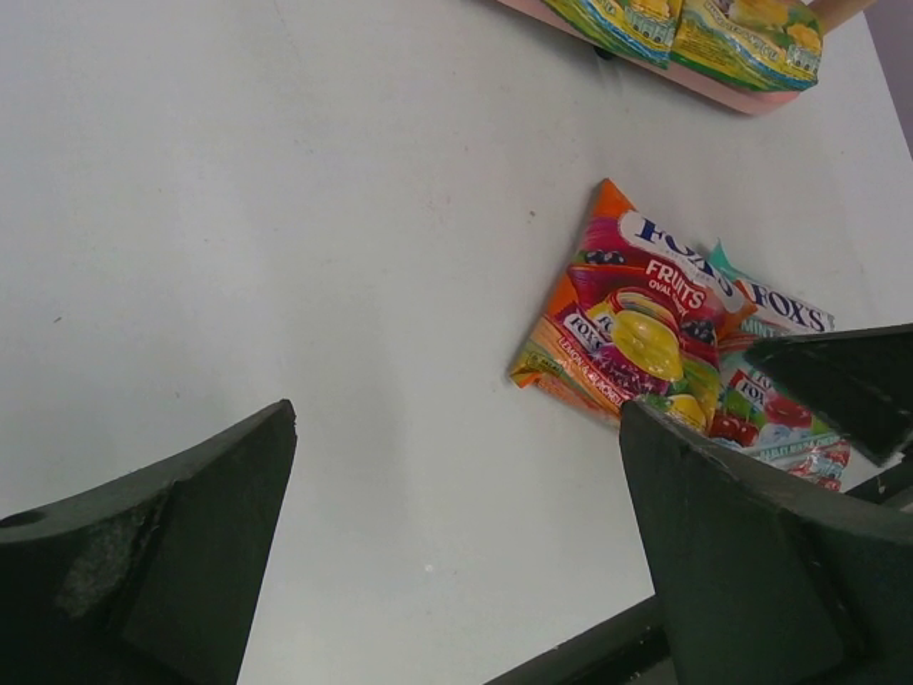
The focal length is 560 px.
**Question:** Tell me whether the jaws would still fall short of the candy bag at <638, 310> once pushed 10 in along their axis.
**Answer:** No

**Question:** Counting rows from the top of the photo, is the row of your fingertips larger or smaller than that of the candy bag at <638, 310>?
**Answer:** Larger

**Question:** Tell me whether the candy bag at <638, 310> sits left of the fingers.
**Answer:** No

